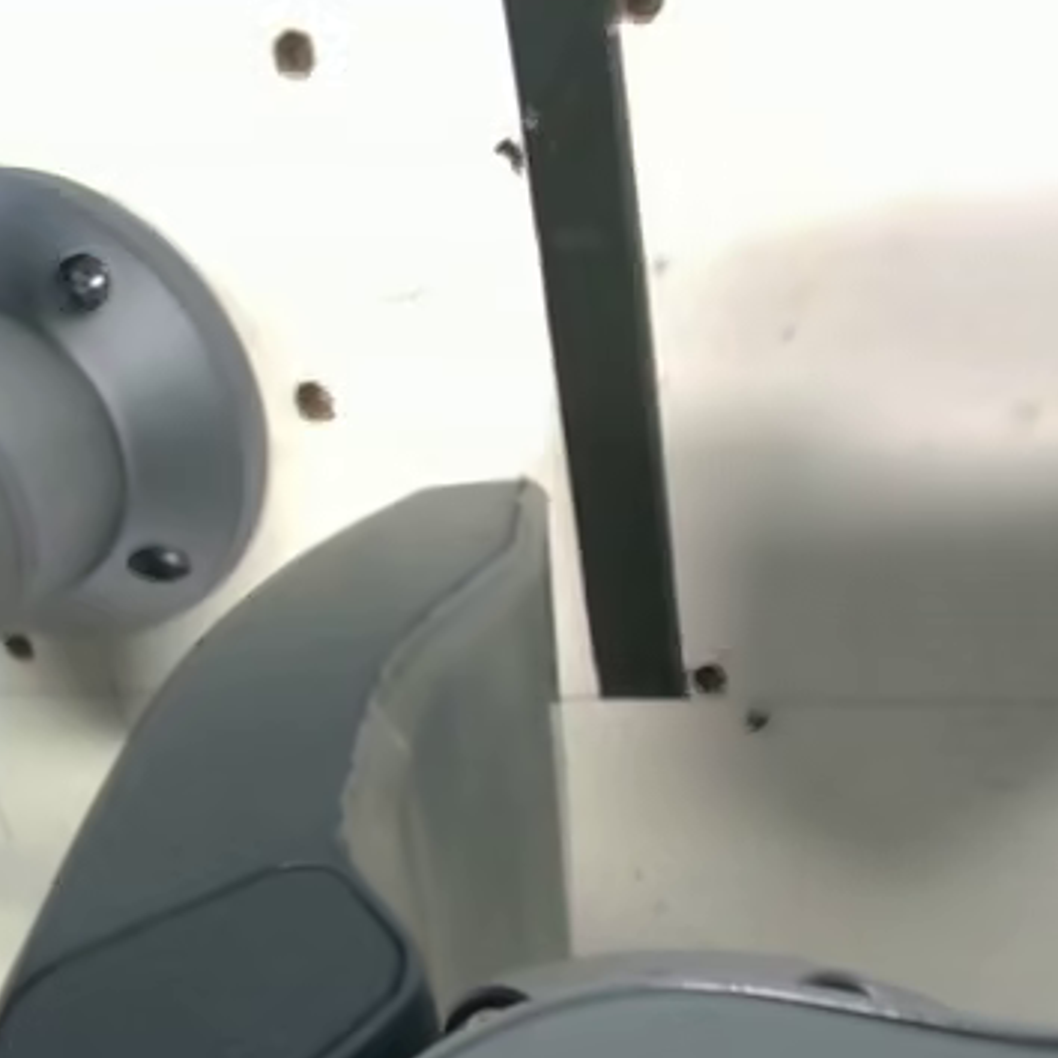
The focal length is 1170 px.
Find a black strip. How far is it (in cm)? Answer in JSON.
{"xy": [593, 330], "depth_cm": 22.5}
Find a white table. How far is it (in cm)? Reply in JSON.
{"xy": [1014, 58], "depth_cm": 18.9}
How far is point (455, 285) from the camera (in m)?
0.227
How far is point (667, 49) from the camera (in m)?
0.199
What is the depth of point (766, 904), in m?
0.281
